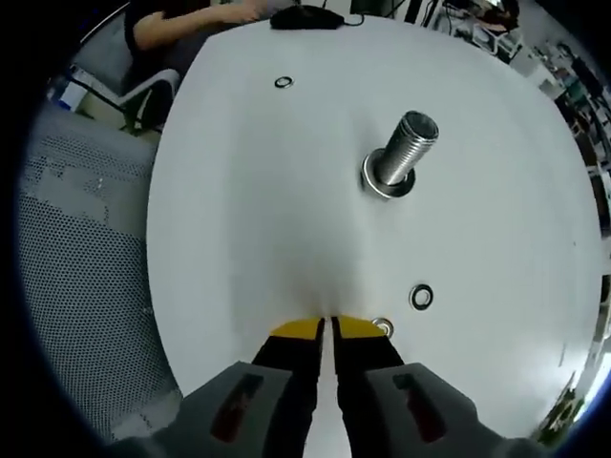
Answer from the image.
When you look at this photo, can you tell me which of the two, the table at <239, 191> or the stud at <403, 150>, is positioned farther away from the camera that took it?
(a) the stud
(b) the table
b
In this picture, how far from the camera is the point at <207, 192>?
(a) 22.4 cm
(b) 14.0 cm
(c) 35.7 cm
b
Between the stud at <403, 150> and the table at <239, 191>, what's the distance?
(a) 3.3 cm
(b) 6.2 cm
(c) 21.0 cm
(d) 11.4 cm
d
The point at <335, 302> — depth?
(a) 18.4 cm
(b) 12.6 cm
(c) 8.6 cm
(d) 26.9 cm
b
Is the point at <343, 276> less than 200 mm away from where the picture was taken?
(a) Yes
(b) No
a
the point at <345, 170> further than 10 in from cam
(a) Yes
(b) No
b
